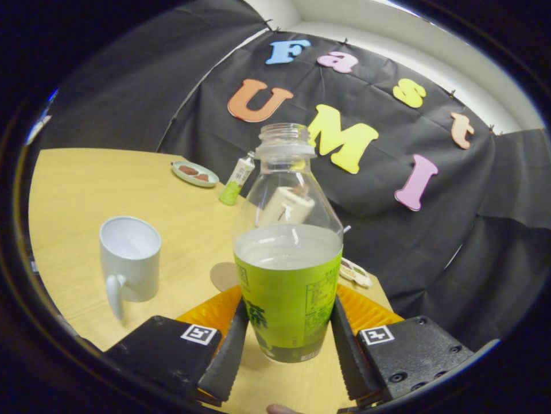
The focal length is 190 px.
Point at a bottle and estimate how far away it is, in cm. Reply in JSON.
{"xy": [288, 232], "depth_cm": 8.9}
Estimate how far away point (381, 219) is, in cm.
76.4
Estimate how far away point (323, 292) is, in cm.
9.4
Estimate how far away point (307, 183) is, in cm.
10.0
